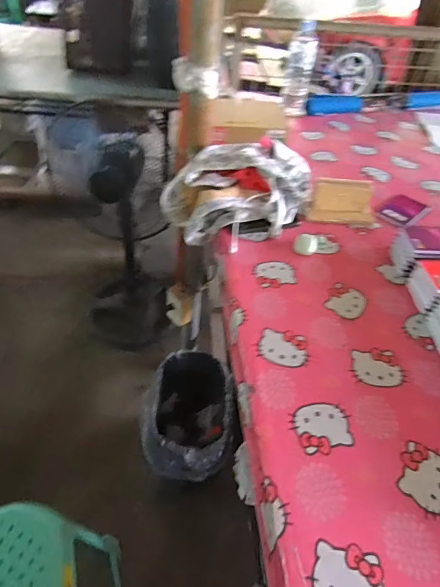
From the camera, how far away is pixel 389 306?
0.728 metres

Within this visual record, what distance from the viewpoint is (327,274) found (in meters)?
0.783

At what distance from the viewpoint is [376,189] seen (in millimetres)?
1030

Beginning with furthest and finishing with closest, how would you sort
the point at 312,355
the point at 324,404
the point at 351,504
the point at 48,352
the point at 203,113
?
1. the point at 48,352
2. the point at 203,113
3. the point at 312,355
4. the point at 324,404
5. the point at 351,504

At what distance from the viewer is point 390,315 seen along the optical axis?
0.715 m

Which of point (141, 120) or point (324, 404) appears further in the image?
point (141, 120)

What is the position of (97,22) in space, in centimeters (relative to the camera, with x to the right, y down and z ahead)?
(-54.8, -121.4, 175.8)

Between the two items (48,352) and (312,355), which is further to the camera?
(48,352)

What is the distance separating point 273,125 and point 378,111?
0.520 metres

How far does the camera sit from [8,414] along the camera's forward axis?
58.71 inches

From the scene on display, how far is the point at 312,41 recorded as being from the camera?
120.0 cm

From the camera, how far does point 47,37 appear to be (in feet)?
6.318

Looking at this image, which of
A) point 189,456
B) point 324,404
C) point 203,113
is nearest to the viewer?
point 324,404

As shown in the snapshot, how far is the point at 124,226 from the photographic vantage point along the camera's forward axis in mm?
1359

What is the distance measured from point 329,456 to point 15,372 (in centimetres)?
137.3

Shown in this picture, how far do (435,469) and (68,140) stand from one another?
2.225 meters

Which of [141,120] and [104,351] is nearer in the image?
[104,351]

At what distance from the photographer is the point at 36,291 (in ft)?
6.376

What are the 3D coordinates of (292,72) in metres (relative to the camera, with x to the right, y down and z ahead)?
(0.232, -0.707, 1.253)

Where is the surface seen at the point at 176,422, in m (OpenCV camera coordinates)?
(-0.139, 0.412, 1.254)

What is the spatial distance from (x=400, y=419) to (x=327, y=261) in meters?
0.345

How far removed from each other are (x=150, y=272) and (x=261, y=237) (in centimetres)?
103.6

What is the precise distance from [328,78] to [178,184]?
1.117 m
